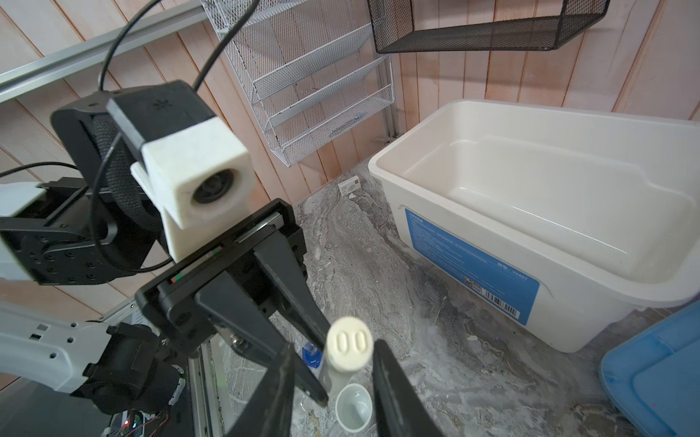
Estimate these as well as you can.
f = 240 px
What translation, sideways and vertical only, points the jaws at the cap at (350, 346) (inches)?
Right by 0.3 in, then up by 0.7 in.
How much distance separates the camera from the cap at (350, 346) (inches)?
3.1 in.
